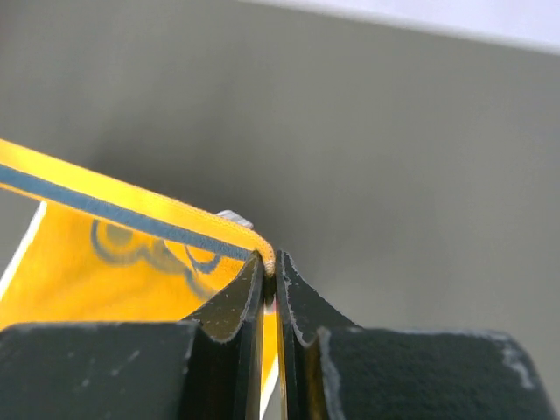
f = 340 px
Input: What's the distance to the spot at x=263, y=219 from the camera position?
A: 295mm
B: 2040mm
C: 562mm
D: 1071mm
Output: A
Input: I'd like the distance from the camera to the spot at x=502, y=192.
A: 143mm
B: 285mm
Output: B
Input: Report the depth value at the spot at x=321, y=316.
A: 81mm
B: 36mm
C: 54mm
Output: A
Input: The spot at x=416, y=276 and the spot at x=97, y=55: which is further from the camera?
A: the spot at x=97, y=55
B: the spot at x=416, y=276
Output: A
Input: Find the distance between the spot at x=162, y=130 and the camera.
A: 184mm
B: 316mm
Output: B
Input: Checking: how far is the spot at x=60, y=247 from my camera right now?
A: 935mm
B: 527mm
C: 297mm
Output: C
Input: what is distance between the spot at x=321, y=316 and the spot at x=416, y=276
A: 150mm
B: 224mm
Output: B
